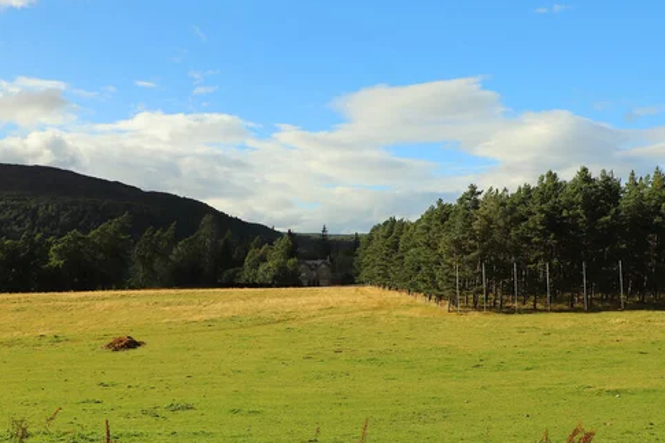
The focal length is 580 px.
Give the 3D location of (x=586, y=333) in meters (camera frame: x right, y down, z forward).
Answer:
(24.42, 10.85, 55.35)

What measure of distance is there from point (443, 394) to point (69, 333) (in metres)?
46.1

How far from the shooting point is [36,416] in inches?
1004

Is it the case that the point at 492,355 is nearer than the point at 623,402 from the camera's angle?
No

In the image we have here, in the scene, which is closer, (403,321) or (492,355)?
(492,355)

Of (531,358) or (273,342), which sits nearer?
(531,358)

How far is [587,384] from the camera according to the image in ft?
104

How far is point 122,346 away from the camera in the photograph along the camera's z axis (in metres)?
50.3

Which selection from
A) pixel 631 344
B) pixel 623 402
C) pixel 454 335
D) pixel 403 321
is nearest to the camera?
pixel 623 402

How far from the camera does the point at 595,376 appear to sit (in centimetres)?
3445

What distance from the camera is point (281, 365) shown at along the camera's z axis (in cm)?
4071

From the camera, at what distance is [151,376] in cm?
3735

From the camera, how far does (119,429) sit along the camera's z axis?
22514 mm

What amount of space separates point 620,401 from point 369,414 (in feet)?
39.9

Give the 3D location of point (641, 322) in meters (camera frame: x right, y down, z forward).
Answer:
(33.69, 11.11, 62.65)

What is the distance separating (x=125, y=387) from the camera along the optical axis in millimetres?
33546

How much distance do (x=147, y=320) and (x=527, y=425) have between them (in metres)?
59.9

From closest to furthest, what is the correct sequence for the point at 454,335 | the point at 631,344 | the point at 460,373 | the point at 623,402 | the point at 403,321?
the point at 623,402, the point at 460,373, the point at 631,344, the point at 454,335, the point at 403,321

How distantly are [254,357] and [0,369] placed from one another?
17299 millimetres

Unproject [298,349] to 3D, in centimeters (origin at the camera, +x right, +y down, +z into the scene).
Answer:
(-287, 1075, 4894)

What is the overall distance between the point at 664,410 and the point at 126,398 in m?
25.6

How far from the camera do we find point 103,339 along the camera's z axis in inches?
2225

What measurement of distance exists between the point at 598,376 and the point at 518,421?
45.2 feet
